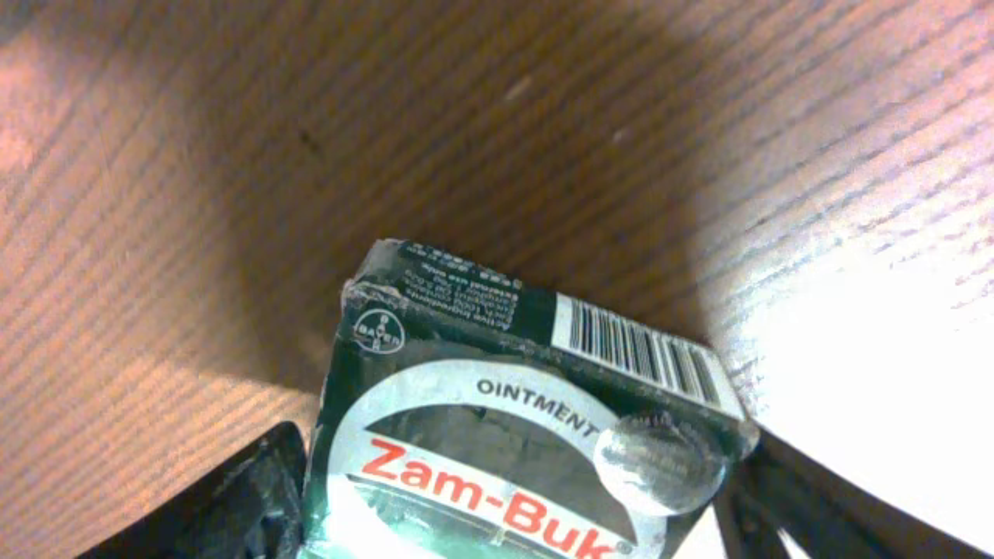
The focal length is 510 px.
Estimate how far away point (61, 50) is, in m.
0.094
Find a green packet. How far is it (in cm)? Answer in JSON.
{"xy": [536, 432], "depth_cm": 7.5}
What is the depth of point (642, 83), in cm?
7.8
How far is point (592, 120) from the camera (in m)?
0.081
